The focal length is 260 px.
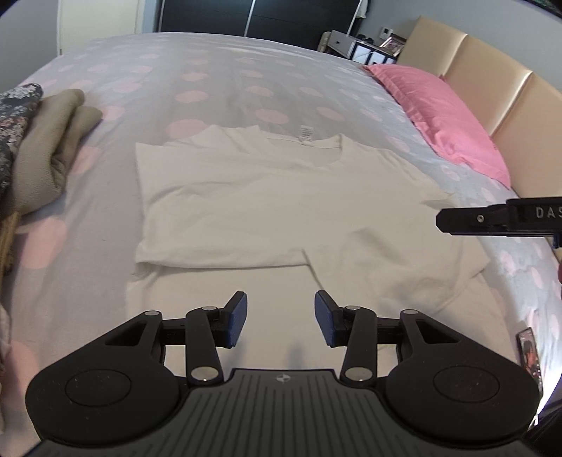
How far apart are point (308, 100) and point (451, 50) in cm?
114.5

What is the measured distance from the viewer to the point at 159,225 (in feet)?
0.813

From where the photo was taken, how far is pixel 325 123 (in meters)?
0.548

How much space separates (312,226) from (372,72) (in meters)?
1.298

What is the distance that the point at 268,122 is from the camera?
0.477 m

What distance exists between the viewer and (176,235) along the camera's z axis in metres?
0.246

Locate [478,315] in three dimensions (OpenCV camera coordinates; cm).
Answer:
(30.3, 12.5, 30.6)

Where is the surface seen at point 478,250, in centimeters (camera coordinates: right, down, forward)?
(38.0, 3.0, 40.1)

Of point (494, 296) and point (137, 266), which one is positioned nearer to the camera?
point (137, 266)

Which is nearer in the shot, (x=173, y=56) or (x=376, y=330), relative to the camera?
(x=376, y=330)

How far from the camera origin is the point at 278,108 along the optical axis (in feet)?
1.752

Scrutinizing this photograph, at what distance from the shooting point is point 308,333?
23.4cm

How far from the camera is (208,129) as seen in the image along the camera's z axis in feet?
1.217

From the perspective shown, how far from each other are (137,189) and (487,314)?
54.5 cm

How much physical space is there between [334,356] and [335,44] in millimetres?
2082

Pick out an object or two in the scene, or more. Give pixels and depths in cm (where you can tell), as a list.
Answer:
- padded cream headboard (492, 91)
- grey bedspread (225, 70): 63.9 cm
- white t-shirt (281, 207): 31.2 cm
- pink pillow (443, 116): 72.7 cm

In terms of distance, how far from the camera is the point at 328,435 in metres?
0.041
